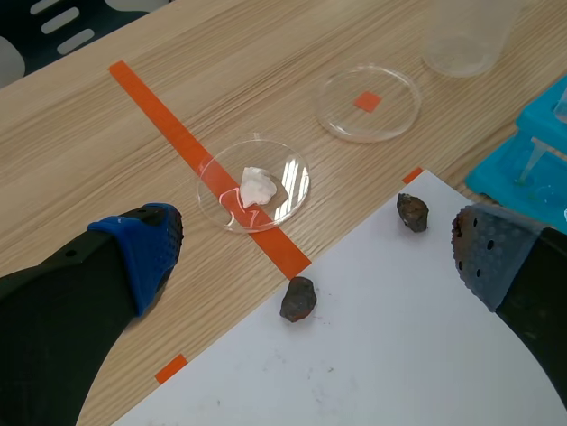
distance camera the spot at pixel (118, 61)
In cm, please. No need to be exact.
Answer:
39
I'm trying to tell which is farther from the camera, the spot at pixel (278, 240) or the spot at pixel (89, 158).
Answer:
spot at pixel (89, 158)
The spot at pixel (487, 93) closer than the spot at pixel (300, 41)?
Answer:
yes
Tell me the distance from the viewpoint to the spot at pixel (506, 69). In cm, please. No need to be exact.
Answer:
32
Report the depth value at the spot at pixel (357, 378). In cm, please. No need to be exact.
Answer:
20
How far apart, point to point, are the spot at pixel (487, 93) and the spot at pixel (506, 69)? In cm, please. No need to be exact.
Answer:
4
